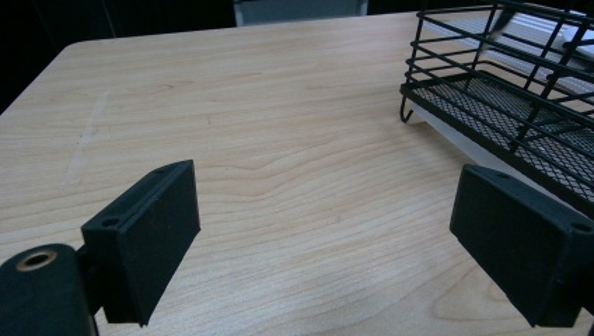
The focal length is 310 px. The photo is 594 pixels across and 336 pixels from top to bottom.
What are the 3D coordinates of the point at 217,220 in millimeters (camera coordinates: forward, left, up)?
(172, 45, -30)

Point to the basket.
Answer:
(505, 90)

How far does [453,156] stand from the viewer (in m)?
0.212

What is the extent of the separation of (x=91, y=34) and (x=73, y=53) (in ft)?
3.128

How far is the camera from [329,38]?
42.4 cm

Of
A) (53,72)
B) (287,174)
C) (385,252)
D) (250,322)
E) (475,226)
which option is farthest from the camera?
(53,72)

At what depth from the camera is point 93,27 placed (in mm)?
1135

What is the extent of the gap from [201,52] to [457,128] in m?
0.324

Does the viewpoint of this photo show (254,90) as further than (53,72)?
No

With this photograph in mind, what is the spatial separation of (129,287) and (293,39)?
16.23 inches

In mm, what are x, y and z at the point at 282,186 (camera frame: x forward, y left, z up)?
(192, 9, -12)

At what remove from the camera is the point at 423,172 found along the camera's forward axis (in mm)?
199

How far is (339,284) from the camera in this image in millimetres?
140

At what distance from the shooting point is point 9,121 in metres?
0.267

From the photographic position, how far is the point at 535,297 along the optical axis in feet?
0.232

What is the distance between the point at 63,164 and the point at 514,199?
10.35 inches

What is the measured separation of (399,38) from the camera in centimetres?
41.7

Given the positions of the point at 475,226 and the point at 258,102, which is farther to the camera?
the point at 258,102
